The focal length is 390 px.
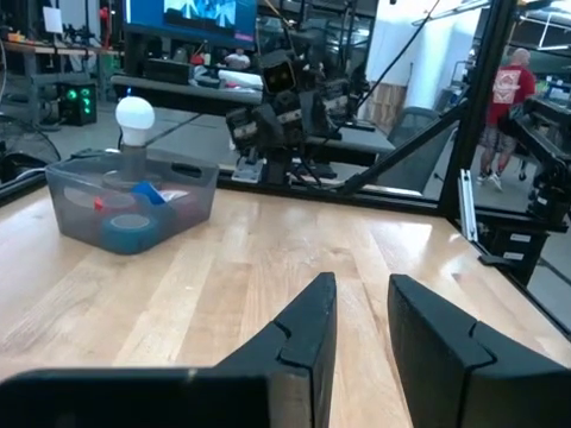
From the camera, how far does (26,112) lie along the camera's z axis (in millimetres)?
4414

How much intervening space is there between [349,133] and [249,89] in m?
0.321

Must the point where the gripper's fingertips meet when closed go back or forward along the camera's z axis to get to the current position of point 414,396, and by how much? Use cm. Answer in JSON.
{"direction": "back", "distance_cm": 2.7}

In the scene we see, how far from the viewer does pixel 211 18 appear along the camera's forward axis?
1.247 m

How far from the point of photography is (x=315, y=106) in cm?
54.5

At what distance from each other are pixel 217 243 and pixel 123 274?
0.131 m

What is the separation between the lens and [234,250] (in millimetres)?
524

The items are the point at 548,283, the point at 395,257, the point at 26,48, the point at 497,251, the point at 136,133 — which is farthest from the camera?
the point at 26,48

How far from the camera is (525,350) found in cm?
6.0

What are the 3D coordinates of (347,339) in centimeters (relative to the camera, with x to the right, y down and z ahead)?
(6.2, 12.4, 37.4)

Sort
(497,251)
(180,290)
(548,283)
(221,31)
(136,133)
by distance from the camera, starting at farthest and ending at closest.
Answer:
(548,283)
(221,31)
(497,251)
(136,133)
(180,290)

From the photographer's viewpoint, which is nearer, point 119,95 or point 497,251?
point 497,251

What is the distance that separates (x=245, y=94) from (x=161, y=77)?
8.89 inches

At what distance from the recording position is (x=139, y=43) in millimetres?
1050

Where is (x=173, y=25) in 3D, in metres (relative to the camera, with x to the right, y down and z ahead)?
(-0.305, -0.518, 1.093)

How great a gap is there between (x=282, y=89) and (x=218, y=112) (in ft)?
1.748

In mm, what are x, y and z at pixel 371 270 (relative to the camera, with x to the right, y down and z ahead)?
(118, 77, 517)

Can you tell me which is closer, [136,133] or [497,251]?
[136,133]

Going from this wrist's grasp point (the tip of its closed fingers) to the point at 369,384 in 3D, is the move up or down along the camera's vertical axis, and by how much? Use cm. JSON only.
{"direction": "down", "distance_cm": 12.5}

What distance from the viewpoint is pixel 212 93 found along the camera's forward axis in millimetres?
1036

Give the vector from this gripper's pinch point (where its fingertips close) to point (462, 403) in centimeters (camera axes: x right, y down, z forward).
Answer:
(0.7, 1.0, -4.9)

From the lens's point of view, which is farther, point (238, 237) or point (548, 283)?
point (548, 283)

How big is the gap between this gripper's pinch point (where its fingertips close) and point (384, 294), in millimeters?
374

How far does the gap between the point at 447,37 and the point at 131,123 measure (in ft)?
16.544

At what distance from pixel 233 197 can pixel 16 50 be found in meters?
4.648

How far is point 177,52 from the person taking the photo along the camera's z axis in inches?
45.49

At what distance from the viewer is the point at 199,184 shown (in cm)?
61.9
